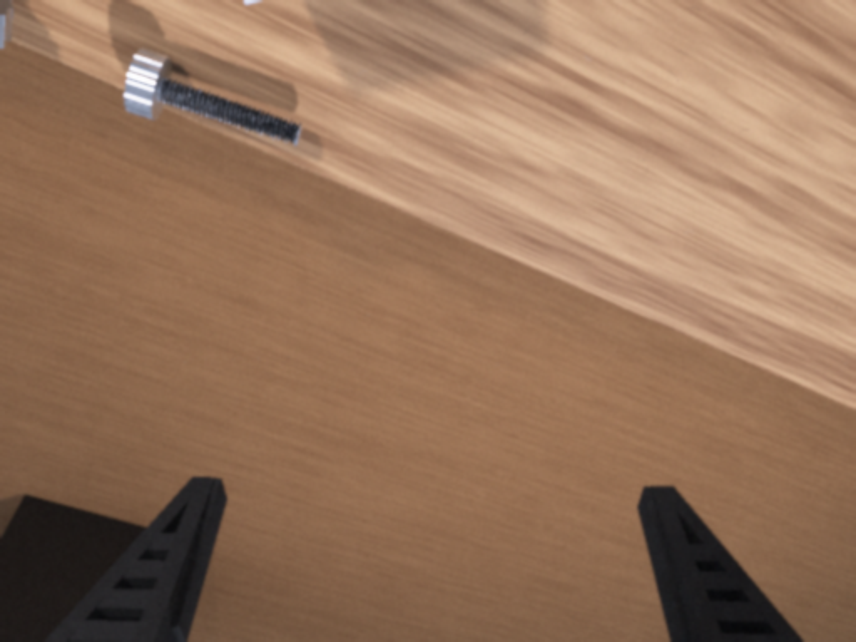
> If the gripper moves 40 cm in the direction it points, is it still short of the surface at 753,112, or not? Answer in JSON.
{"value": false}
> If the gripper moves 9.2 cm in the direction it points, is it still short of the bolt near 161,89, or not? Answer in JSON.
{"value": true}
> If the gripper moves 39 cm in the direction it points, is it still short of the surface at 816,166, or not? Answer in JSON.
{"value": false}
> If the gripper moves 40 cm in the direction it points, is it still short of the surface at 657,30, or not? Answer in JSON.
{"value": false}
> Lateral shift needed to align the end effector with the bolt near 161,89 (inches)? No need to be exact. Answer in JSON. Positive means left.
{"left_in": 5}
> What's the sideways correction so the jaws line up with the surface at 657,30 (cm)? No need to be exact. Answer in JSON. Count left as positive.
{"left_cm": -10}
